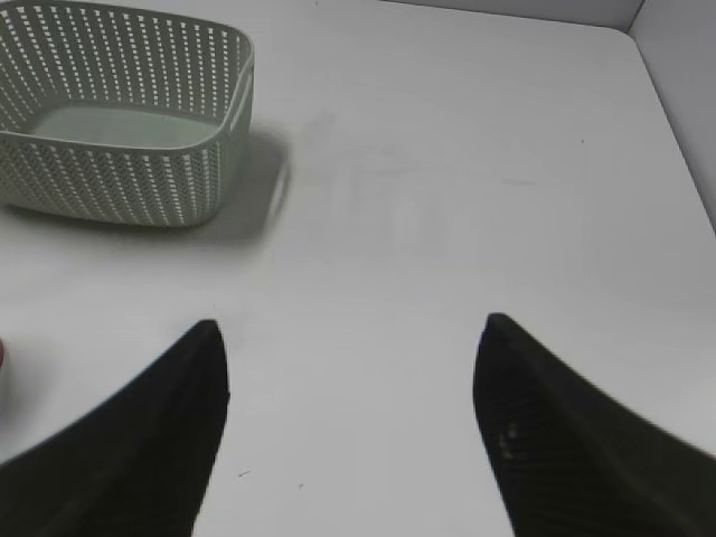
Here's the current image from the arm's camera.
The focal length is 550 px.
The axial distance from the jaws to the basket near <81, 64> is 38 centimeters.
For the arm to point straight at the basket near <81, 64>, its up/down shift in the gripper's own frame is 2 centimeters up.
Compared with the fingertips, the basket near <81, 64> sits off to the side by 22 centimeters left.
